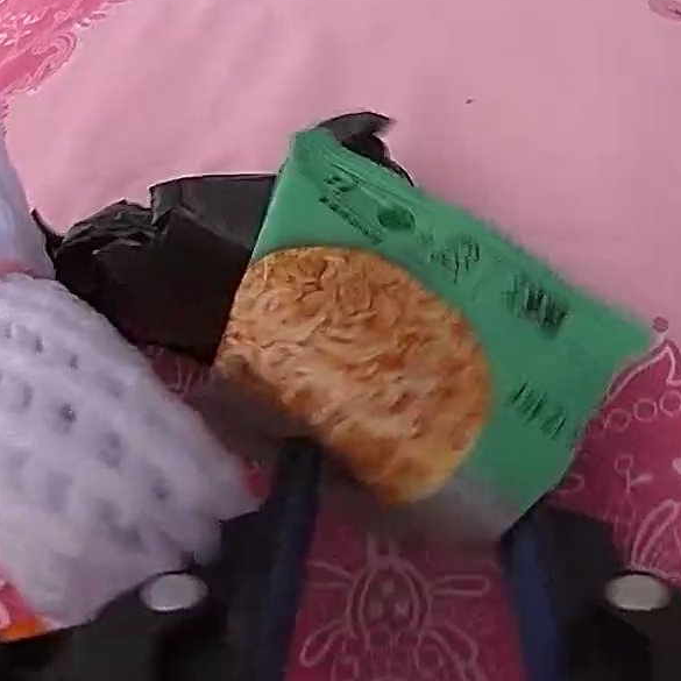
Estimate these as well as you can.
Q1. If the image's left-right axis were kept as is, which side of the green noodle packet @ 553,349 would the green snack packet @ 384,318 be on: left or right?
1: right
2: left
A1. 2: left

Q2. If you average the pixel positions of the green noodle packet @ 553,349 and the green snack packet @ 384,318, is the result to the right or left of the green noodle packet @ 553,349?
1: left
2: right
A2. 1: left

